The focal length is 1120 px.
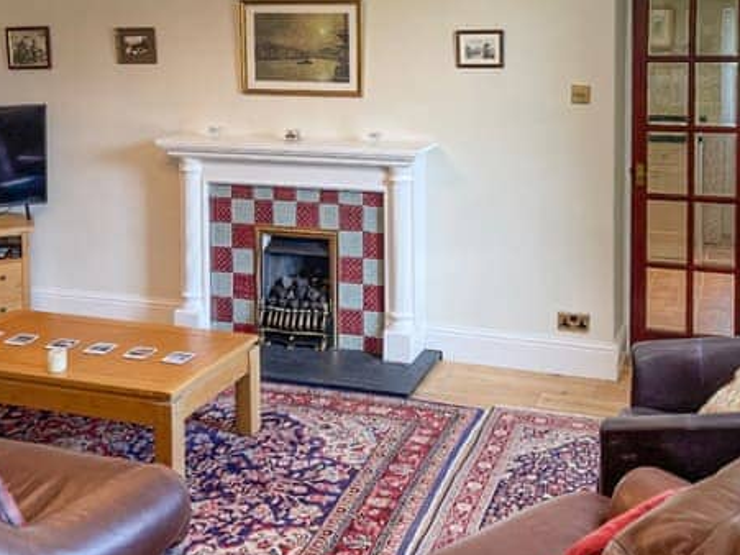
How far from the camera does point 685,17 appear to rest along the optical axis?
17.7ft

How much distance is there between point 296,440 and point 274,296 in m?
1.46

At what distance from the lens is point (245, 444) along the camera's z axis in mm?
4591

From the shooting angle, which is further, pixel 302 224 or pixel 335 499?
pixel 302 224

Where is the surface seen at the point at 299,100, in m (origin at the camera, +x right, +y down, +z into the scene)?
(-0.37, -0.94, 5.89)

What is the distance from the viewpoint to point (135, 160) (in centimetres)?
626

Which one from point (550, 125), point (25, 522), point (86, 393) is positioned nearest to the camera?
point (25, 522)

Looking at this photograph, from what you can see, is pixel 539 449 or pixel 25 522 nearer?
pixel 25 522

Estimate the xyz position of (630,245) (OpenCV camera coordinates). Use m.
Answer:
(1.32, -0.16, 5.72)

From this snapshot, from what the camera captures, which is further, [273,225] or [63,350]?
[273,225]

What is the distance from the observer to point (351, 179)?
5.67m

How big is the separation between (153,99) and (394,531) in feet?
10.6

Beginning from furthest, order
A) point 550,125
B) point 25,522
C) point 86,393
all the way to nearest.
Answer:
1. point 550,125
2. point 86,393
3. point 25,522

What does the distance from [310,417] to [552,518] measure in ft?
7.37

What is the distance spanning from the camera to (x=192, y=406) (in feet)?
13.3

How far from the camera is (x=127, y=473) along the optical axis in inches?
114

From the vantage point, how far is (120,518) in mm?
2651

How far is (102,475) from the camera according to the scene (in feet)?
9.93

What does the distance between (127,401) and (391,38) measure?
2.54m

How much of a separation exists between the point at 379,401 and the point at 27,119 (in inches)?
106

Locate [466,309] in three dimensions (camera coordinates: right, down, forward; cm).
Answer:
(50, 16, 580)

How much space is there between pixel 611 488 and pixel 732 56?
287cm

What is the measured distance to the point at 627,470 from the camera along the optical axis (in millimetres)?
3160
